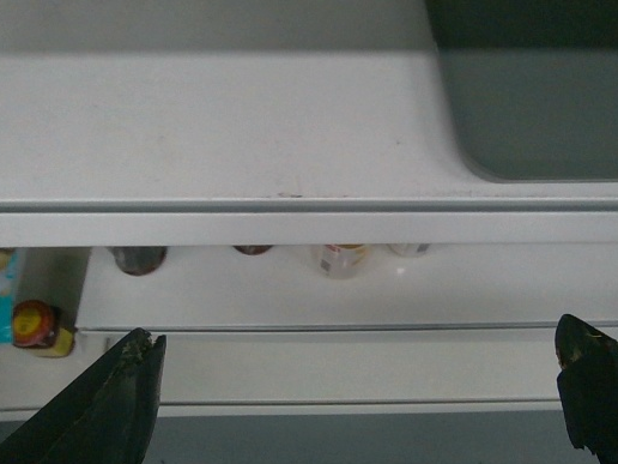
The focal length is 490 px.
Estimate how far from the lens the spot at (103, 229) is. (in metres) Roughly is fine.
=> 0.30 metres.
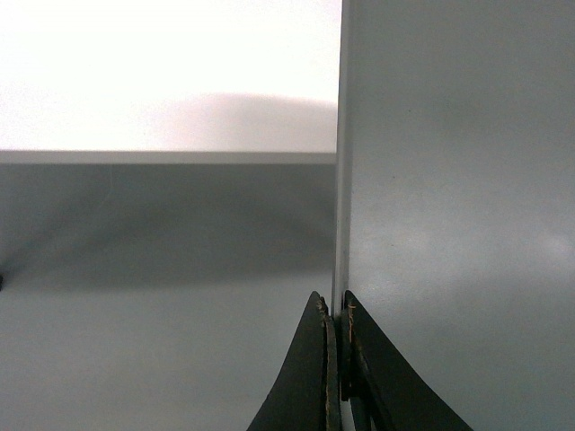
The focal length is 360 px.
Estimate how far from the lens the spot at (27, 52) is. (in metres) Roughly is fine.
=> 0.30 metres.
